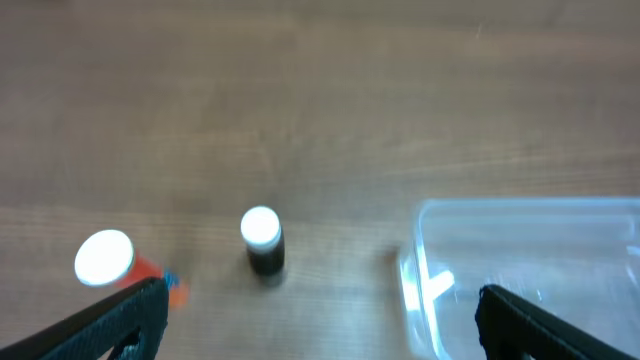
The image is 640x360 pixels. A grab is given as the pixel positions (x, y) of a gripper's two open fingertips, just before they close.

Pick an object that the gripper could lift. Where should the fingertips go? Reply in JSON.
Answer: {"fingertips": [[98, 307], [150, 233]]}

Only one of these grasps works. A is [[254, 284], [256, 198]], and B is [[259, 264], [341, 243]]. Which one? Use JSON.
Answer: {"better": "A", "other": "slips"}

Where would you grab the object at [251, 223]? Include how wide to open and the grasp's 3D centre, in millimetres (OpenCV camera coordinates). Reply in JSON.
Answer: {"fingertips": [[234, 251], [293, 228]], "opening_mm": 52, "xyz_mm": [-47, 49, 271]}

